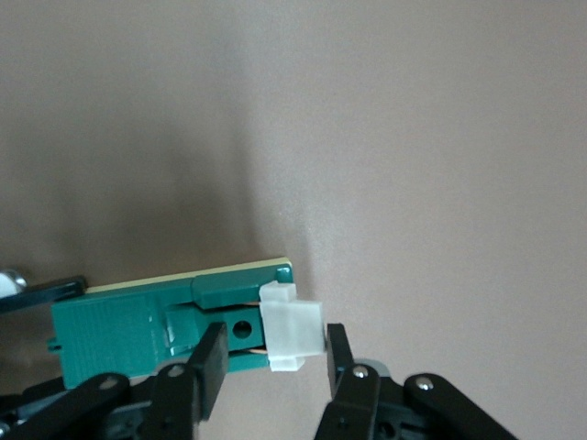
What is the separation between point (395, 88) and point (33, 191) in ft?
0.711

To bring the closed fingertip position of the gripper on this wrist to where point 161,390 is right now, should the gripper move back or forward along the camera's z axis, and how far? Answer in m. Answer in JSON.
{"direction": "back", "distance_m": 0.058}

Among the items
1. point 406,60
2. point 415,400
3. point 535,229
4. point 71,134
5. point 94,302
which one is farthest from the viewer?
point 535,229

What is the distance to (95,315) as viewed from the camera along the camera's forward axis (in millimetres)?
173

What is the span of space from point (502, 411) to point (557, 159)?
178 mm

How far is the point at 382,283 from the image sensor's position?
8.87 inches

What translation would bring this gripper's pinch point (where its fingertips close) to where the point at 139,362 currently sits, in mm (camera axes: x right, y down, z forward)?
(-67, 11, 12)

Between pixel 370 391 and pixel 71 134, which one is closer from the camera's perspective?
pixel 370 391

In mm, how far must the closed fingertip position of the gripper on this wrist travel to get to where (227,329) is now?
23

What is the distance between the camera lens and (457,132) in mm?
226

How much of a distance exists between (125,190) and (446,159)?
0.195m

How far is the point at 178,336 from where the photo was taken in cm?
17.8

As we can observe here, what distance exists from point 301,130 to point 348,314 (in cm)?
11.7

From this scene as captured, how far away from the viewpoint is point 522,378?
246 millimetres

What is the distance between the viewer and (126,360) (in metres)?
0.175

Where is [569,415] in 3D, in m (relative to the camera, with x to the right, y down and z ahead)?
(0.197, 0.140, 0.254)

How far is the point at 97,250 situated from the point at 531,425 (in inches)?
12.27

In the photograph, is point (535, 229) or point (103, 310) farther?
point (535, 229)

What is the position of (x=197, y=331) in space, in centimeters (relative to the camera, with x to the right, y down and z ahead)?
(-4.9, 5.5, 17.8)

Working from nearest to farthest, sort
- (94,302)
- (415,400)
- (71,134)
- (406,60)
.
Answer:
(415,400) < (94,302) < (71,134) < (406,60)

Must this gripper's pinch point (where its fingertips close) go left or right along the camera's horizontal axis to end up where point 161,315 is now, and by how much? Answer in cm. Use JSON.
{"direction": "left", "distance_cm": 5.6}

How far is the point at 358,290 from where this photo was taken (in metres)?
0.223

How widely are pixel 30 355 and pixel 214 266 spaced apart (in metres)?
0.111

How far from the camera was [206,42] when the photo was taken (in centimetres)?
20.0

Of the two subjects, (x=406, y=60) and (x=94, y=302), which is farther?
(x=406, y=60)

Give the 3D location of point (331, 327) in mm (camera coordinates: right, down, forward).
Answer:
(15, 46, 154)

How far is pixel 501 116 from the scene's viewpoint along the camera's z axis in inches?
9.07
